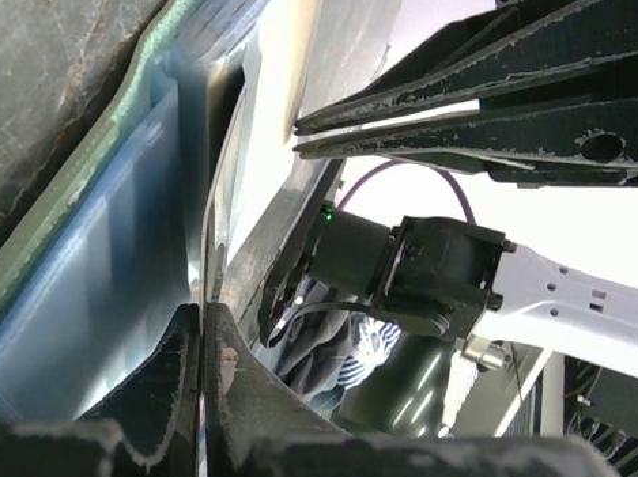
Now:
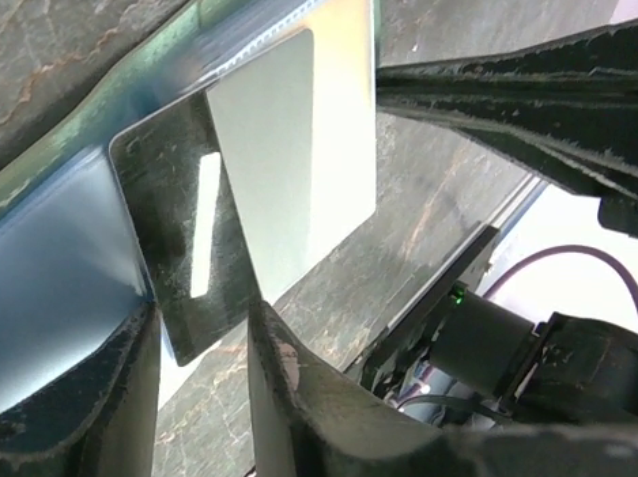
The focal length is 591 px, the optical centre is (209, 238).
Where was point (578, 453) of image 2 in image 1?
on the gripper
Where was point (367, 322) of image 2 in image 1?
[269, 251]
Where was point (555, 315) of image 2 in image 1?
[405, 219]
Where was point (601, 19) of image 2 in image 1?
out of view
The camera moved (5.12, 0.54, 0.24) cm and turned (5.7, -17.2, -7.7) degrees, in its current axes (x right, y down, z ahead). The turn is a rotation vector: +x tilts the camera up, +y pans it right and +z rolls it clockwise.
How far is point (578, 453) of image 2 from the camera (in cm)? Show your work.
Same point in image 1: it moves with the camera, so can't triangulate
Depth ≈ 3.2 cm
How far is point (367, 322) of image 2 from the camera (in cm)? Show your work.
Same point in image 1: (269, 251)
Lens distortion: small
With the camera's turn undone = (269, 251) rotated by (-5.7, 17.2, 7.7) degrees = (454, 335)
Parallax in x = 454 - 367 = 87 px
Pixels from centre = 454 - 209 = 245 px
Depth = (focal length * move right - pixels from centre * move ahead) / parallax = (591 * 5.12 - 245 * 0.24) / 87 = (3025.92 - 58.8) / 87 = 2967.12 / 87 = 34.1 cm
